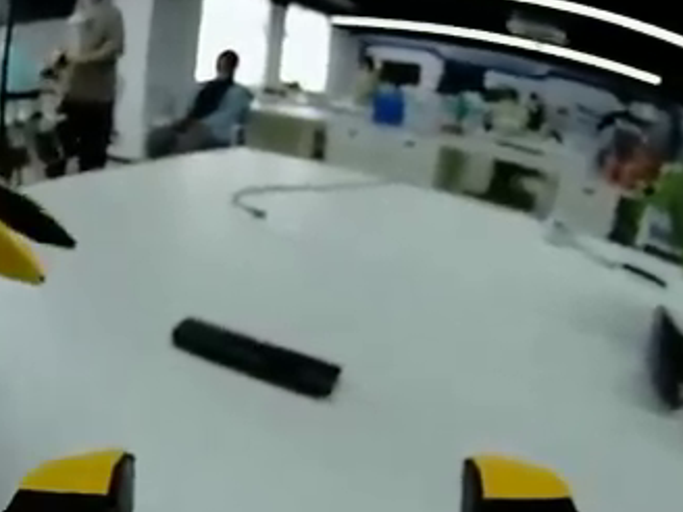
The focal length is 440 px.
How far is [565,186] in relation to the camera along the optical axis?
226.9 cm

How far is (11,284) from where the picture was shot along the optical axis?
0.388 meters

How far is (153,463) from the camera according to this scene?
0.786 ft

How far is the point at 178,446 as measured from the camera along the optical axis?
259 millimetres

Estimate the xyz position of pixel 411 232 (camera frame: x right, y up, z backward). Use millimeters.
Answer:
(124, 42, -773)

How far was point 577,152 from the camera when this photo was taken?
8.751 ft

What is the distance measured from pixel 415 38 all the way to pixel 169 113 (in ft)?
9.824

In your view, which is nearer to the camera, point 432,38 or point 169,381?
point 169,381

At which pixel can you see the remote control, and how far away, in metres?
(257, 356), 0.351 metres

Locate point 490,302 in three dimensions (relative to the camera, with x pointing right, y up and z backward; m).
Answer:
(0.192, -0.060, -0.543)

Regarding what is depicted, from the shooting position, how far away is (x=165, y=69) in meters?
3.234

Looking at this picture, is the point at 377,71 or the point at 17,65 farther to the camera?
the point at 377,71

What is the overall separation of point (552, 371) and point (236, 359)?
1.030 feet

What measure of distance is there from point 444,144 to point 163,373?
8.298ft

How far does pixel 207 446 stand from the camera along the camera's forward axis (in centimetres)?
26.5

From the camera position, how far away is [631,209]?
6.850ft

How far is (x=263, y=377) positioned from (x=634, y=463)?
1.083 ft

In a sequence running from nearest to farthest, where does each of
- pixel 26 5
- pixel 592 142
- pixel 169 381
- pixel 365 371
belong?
pixel 169 381 < pixel 365 371 < pixel 26 5 < pixel 592 142
